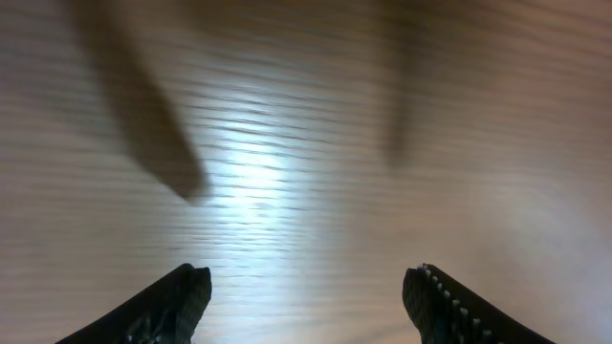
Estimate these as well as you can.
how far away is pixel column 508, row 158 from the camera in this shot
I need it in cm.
12.3 cm
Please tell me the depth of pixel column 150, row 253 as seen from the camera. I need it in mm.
118 mm
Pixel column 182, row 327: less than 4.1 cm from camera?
no
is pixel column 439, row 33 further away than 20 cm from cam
no
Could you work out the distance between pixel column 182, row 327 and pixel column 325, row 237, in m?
0.065 m
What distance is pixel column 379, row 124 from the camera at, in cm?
10.2 cm
